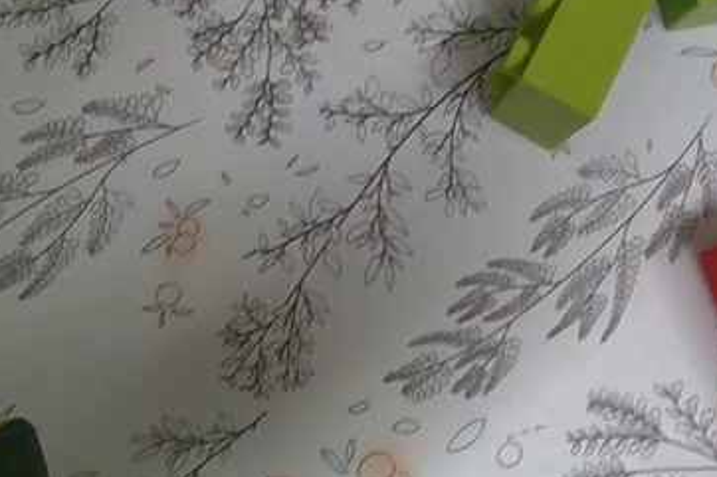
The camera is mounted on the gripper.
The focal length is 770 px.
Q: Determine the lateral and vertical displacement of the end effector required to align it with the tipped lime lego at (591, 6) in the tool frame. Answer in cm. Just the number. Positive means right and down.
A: +4.1, -2.8
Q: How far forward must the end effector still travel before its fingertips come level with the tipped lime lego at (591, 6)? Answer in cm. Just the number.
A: 10.7
